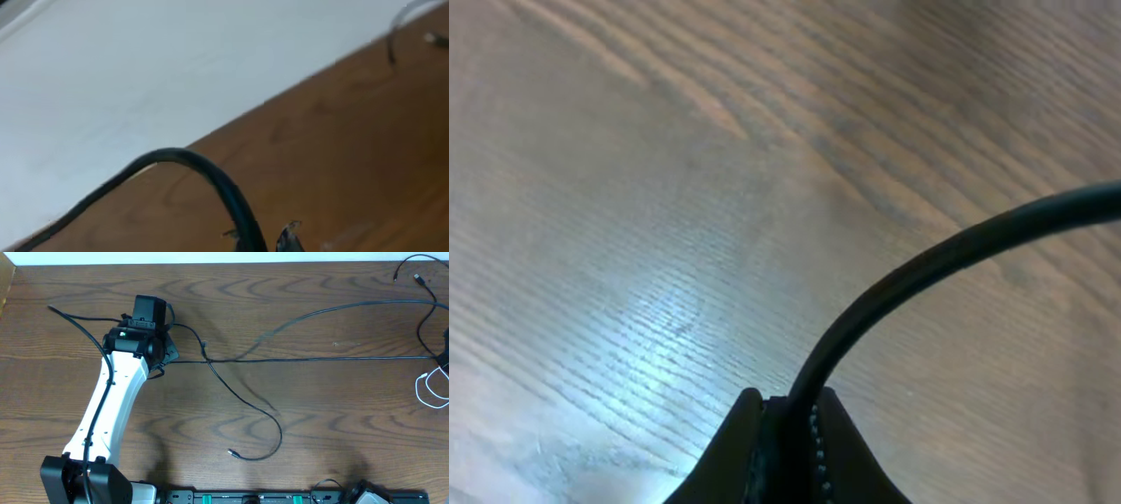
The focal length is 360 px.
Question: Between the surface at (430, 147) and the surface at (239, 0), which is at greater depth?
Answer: the surface at (239, 0)

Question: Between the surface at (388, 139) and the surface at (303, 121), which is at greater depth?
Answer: the surface at (303, 121)

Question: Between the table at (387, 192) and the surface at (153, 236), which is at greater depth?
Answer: the surface at (153, 236)

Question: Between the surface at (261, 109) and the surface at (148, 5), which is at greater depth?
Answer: the surface at (261, 109)

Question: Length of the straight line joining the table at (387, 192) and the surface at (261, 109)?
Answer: roughly 0.297 meters

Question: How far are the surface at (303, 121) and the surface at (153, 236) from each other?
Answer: roughly 0.346 meters

